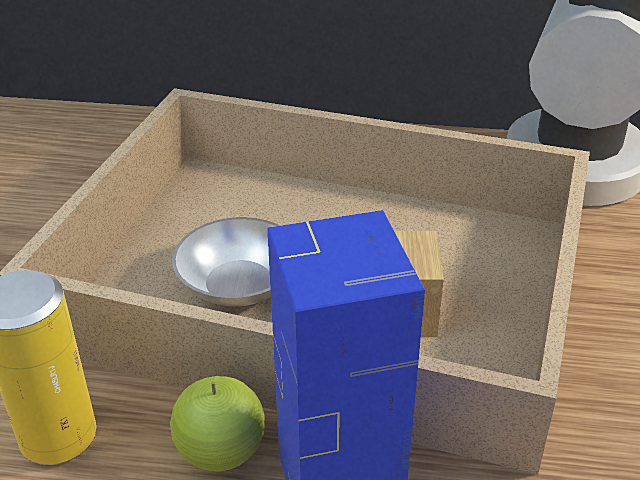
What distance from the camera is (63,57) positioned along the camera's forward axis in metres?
1.233

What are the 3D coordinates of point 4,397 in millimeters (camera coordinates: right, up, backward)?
(-202, -101, -553)

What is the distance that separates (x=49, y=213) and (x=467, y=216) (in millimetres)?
394

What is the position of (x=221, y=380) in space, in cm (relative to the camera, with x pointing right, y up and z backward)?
(-6.5, -9.3, -57.4)

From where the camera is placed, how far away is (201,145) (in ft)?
2.870

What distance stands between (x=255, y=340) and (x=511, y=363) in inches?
8.00

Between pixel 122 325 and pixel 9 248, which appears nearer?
pixel 122 325

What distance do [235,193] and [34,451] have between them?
1.113ft

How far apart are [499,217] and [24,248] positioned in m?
0.419

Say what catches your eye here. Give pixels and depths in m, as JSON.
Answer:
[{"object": "bowl", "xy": [226, 261], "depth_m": 0.749}]

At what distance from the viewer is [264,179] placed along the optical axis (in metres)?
0.858

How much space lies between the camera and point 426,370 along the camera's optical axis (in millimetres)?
555

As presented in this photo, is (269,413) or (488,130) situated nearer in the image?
(269,413)

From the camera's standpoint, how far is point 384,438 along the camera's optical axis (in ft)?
1.627

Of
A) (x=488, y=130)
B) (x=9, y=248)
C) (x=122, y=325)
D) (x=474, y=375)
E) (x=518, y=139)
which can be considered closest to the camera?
(x=474, y=375)

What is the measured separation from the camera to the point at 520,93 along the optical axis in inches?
46.00

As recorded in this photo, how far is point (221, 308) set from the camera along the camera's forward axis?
708 millimetres

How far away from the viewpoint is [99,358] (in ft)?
2.146
